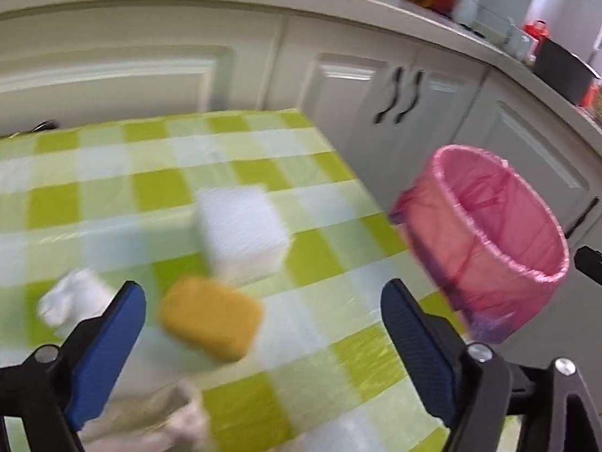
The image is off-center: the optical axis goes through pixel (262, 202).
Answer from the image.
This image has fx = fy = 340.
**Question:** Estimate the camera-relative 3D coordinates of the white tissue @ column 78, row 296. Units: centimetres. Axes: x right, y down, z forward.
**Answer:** [-12.1, 6.5, 19.0]

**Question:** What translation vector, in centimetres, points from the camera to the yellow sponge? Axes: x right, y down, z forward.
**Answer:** [-3.5, 8.0, 21.6]

